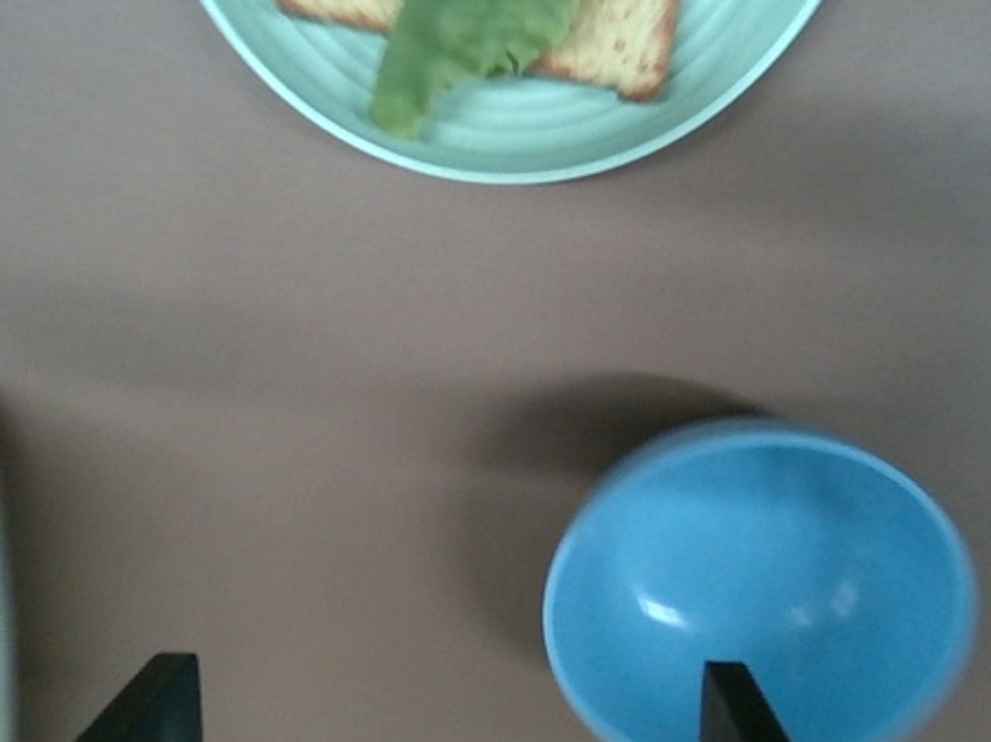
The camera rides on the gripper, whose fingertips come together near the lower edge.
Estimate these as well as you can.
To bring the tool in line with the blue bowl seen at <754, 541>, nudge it right.
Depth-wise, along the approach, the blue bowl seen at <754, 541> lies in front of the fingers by 6.3 inches.
